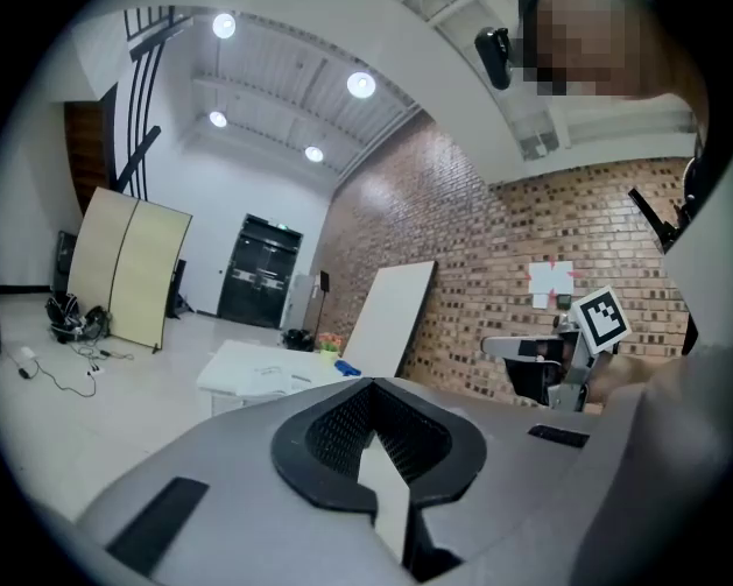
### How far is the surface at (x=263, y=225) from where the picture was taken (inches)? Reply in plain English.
From the lens, the surface at (x=263, y=225) is about 194.2 inches away.

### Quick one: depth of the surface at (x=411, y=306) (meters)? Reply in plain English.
The depth of the surface at (x=411, y=306) is 1.579 meters.

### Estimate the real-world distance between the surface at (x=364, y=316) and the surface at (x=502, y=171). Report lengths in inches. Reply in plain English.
The distance of the surface at (x=364, y=316) from the surface at (x=502, y=171) is about 81.0 inches.

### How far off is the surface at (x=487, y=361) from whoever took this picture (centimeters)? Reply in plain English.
In camera coordinates, the surface at (x=487, y=361) has a depth of 106.1 centimeters.

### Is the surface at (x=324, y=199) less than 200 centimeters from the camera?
nope

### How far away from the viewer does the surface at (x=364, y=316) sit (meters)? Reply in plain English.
The range from the camera to the surface at (x=364, y=316) is 2.117 meters.

